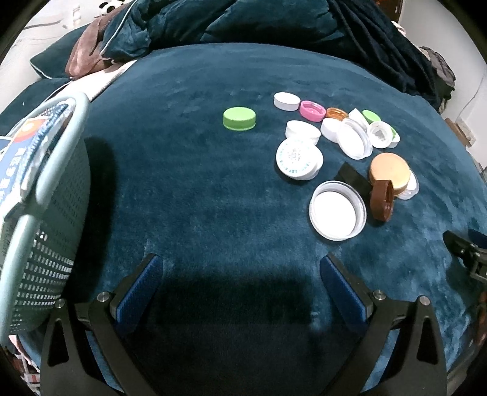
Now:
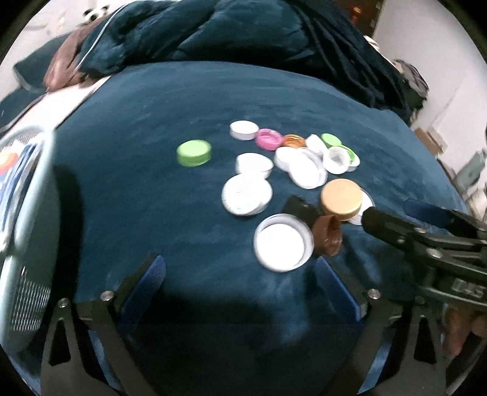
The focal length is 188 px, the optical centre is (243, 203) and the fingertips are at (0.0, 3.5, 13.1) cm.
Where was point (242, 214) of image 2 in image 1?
[297, 177]
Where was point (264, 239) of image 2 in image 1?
[318, 205]
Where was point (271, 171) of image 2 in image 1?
[318, 139]
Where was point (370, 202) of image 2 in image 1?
[415, 179]
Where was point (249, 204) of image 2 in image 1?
[304, 168]
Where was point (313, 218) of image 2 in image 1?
[366, 186]
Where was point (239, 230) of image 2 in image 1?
[292, 195]
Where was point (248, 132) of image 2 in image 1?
[291, 102]
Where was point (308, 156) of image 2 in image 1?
[353, 127]
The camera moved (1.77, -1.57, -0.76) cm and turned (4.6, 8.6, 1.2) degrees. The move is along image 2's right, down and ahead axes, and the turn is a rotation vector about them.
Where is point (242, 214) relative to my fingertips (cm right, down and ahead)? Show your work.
Match in image 1: (297, 177)
Lens distortion: small
Without the rotation = (297, 177) rotated by (-4.6, -8.6, -1.2) degrees = (267, 192)
Disparity in x = 267 − 242 = 25 px
Pixels from centre = 267 − 243 = 24 px
Depth = (focal length × move right − pixels from centre × move ahead) / disparity = (188 × 1.77 − 24 × (-0.76)) / 25 = (332.76 − (-18.24)) / 25 = 351 / 25 = 14.0 cm
Right of the camera = (x − centre x) × depth / focal length = (242 − 243) × 14.0 / 188 = -0.1 cm
Down from the camera = (y − centre y) × depth / focal length = (214 − 203) × 14.0 / 188 = 0.8 cm
Offset = (right, down, depth) − fingertips = (-0.1, 0.8, 14.0) − (0.0, 3.5, 13.1) = (-0.1, -2.7, 0.9) cm
Between the fingers? no
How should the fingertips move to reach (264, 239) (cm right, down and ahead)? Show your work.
Match in image 1: (318, 205)
Lens distortion: too large to triangulate
Depth ≈ 13.0 cm
Right of the camera = (x − centre x) × depth / focal length = (264 − 243) × 13.0 / 188 = 1.5 cm
Down from the camera = (y − centre y) × depth / focal length = (239 − 203) × 13.0 / 188 = 2.5 cm
Offset = (right, down, depth) − fingertips = (1.5, 2.5, 13.0) − (0.0, 3.5, 13.1) = (1.5, -1.0, -0.1) cm
Between the fingers? yes
